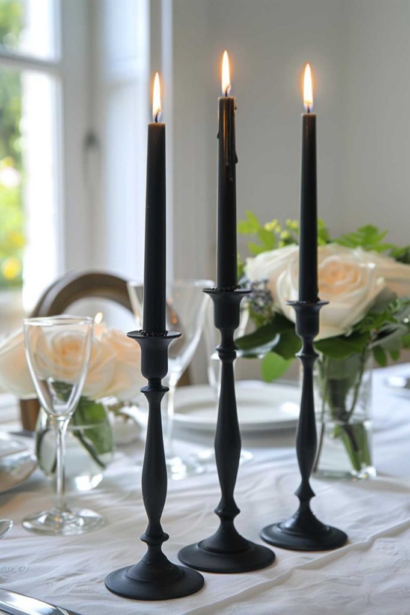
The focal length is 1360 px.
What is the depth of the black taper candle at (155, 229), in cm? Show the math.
Edges: (155, 122), (155, 335)
Physical span ~ 22.3 cm
Span in the image = 335 - 122 = 213 px
Depth = focal length * physical span / span in the image = 1360 * 22.3 / 213 = 142.4 cm
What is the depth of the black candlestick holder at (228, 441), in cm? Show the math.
Edges: (212, 291), (246, 571)
Physical span ~ 32.3 cm
Span in the image = sqrt((246 - 212)**2 + (571 - 291)**2) = 282 px
Depth = focal length * physical span / span in the image = 1360 * 32.3 / 282 = 155.8 cm
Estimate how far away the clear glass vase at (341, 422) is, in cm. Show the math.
Edges: (341, 358), (345, 477)
Physical span ~ 16.8 cm
Span in the image = sqrt((345 - 341)**2 + (477 - 358)**2) = 119 px
Depth = focal length * physical span / span in the image = 1360 * 16.8 / 119 = 192.0 cm
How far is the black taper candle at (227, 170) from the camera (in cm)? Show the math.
Edges: (227, 52), (227, 290)
Physical span ~ 26.4 cm
Span in the image = 290 - 52 = 238 px
Depth = focal length * physical span / span in the image = 1360 * 26.4 / 238 = 150.9 cm
